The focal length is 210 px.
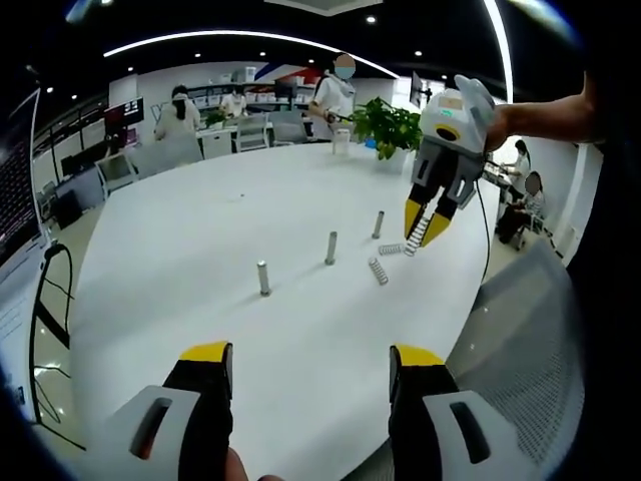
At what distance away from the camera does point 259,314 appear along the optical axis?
0.262 m

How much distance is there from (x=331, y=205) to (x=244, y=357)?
1.354 ft

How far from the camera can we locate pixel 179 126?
1.683m

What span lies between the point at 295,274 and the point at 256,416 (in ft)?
0.707

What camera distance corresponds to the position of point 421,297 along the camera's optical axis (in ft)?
0.985

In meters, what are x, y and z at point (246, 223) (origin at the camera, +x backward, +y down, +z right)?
(-0.435, -0.055, -0.146)

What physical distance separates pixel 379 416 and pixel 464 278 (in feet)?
1.015

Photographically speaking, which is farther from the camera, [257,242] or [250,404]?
[257,242]

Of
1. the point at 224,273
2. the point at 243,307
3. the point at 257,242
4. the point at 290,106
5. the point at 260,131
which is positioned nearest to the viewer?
the point at 243,307

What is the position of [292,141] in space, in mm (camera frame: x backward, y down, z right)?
(-2065, -1162, -241)

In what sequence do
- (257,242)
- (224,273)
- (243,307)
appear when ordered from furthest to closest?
(257,242)
(224,273)
(243,307)

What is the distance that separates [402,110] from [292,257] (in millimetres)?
776

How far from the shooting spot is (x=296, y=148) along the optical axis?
1133mm

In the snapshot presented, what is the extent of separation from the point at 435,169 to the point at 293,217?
0.319 meters

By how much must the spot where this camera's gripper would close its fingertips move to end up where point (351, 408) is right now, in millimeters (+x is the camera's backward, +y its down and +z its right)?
(-56, 104, 33)

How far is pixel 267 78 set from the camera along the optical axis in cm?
431.4

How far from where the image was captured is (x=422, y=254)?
39.1 cm

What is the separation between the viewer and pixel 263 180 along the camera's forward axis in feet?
2.167

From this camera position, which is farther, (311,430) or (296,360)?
(296,360)

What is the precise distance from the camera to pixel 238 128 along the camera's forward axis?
8.139ft

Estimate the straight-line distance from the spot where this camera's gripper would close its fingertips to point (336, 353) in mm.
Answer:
128

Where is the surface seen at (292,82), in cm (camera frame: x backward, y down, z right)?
(-318.1, -326.4, -43.7)

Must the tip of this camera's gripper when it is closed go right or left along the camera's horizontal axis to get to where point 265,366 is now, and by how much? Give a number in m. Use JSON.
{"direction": "left", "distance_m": 0.058}

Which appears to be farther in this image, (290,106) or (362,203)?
(290,106)

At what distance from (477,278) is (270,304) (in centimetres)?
39.9

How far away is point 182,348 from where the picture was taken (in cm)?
20.4

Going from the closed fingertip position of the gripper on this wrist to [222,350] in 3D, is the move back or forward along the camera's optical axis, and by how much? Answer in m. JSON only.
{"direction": "back", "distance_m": 0.026}
